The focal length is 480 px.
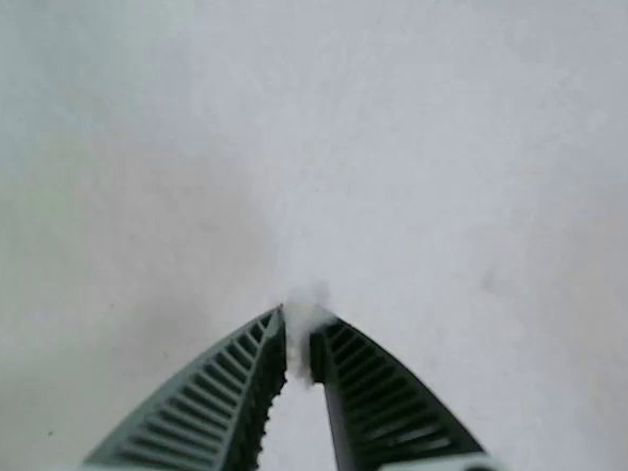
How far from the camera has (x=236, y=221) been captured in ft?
0.471

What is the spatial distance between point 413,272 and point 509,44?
8.1 cm

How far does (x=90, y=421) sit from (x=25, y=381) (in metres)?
0.021

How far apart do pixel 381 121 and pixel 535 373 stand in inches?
3.65

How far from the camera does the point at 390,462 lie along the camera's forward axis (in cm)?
8.3

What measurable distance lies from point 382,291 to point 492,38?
0.089 m

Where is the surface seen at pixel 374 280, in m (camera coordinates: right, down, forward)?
(0.018, 0.014, 0.149)

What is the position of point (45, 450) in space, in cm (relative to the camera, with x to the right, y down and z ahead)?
(-7.4, 5.9, 13.3)

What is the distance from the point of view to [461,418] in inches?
6.05

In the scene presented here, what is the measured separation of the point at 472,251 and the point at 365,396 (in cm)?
7.4

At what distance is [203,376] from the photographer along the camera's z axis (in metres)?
0.099

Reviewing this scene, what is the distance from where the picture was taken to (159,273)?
140 mm

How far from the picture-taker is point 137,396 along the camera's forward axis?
13.8 cm

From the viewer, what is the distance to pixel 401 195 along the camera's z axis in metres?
0.152

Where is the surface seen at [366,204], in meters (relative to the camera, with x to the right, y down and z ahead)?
(0.016, -0.010, 0.150)

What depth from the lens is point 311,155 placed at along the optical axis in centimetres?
14.8

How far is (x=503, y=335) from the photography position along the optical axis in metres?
0.155

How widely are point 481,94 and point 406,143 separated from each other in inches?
1.16
